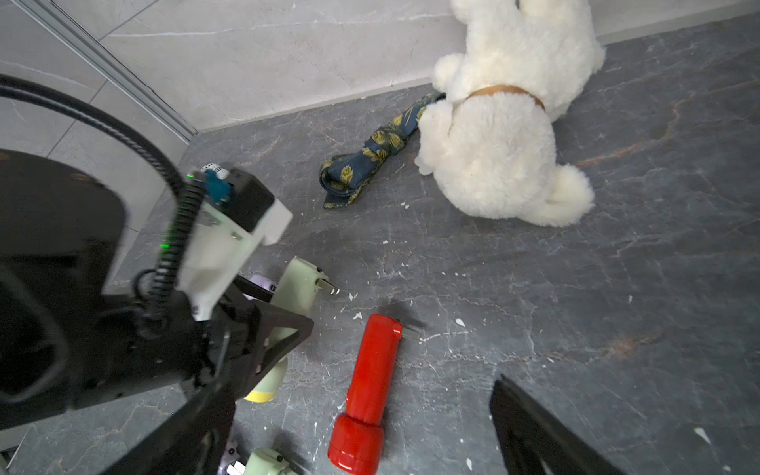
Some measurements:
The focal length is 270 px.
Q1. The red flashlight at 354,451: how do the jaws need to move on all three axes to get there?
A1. Move the gripper 1.0 cm left, 15.2 cm down and 5.8 cm forward.

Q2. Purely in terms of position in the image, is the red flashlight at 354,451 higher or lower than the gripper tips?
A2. The red flashlight at 354,451 is lower in the image.

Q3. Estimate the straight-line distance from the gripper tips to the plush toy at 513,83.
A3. roughly 26.7 cm

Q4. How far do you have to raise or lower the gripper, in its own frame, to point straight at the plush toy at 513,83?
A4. The gripper's vertical error to the plush toy at 513,83, expressed in its own frame, is 9.7 cm up.

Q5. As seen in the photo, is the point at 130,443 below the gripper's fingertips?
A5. Yes.

